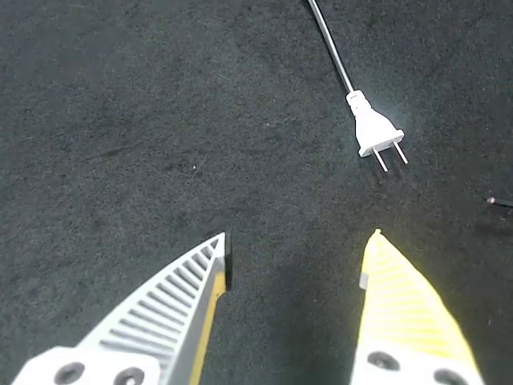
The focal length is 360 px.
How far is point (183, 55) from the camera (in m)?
0.223
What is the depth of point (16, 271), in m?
0.180
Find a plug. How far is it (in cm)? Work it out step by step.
Pixel: (378, 135)
Edges: (356, 134), (393, 126)
Apparent span = sqrt((393 - 356)^2 + (134 - 126)^2) = 38 px
Real span ≈ 2.0 cm
Depth = focal length * real span / apparent span = 360 * 2.0 / 38 = 18.9 cm
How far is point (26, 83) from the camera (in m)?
0.211
